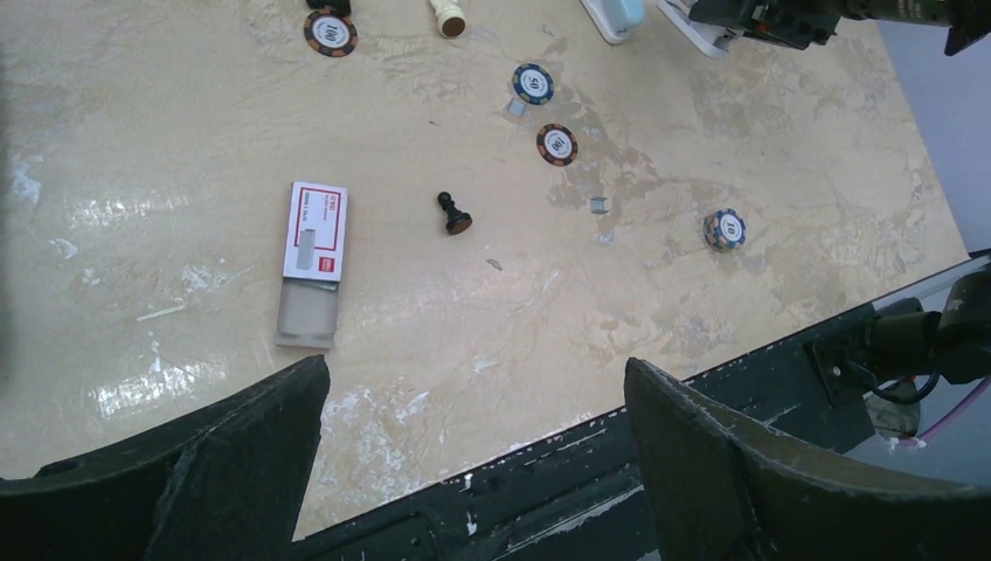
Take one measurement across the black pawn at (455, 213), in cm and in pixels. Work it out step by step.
Physical size ~ 3.0 cm
Endpoints: (450, 195), (461, 231)
Apparent size = sqrt((461 - 450)**2 + (231 - 195)**2) = 38 px
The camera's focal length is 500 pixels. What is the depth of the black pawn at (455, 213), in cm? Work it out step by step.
Distance = focal length * physical size / apparent size = 500 * 3.0 / 38 = 39.5 cm
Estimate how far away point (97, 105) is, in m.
0.32
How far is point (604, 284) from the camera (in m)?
0.44
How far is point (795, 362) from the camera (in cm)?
49.7
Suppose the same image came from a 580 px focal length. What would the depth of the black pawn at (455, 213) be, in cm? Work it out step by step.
Distance = focal length * physical size / apparent size = 580 * 3.0 / 38 = 45.8 cm
